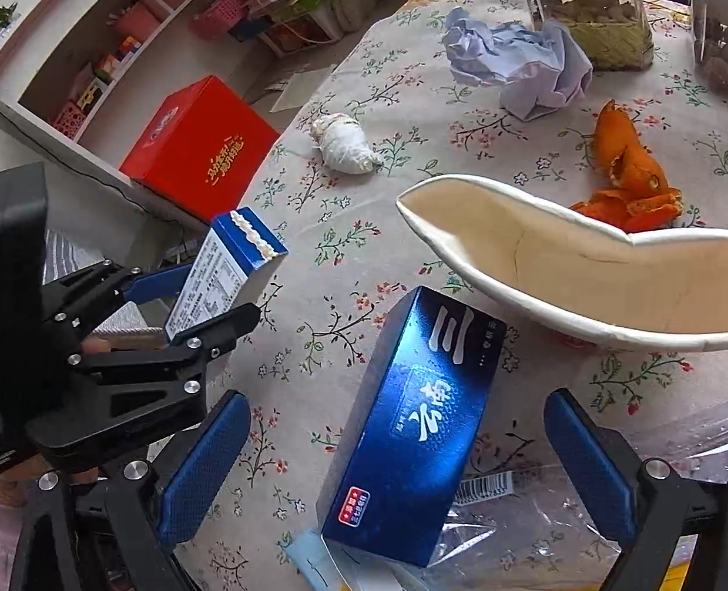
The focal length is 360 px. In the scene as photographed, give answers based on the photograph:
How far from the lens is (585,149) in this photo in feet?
0.58

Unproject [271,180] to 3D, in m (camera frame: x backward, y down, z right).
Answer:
(-0.329, -0.110, -0.091)

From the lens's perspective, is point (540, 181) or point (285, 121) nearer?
point (540, 181)

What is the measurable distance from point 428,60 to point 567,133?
15.8 cm

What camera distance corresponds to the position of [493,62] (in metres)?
0.16

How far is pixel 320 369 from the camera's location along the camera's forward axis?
8.86 inches

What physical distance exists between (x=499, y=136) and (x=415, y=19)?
8.48 inches

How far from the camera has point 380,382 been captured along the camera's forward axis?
129mm

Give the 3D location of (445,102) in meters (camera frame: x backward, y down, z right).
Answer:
(-0.248, -0.150, 0.060)

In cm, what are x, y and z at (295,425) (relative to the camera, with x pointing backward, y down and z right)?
(-22.1, 8.3, -4.5)

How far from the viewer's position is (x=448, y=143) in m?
0.23

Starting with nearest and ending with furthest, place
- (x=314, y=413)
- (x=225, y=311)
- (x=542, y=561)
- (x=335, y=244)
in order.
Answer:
1. (x=542, y=561)
2. (x=225, y=311)
3. (x=314, y=413)
4. (x=335, y=244)

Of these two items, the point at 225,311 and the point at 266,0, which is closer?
the point at 225,311

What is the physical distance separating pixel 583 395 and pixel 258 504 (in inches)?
8.51

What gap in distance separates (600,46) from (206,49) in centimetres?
128.0

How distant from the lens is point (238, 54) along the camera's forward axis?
1070 mm

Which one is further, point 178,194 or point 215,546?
point 178,194

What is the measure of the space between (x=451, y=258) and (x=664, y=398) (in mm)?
125

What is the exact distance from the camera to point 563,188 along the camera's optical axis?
17.9 cm

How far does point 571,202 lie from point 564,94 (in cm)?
6.9

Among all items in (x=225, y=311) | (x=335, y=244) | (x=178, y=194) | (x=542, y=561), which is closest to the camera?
(x=542, y=561)

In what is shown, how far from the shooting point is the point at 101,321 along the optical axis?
0.565ft

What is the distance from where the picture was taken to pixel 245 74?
3.686 feet
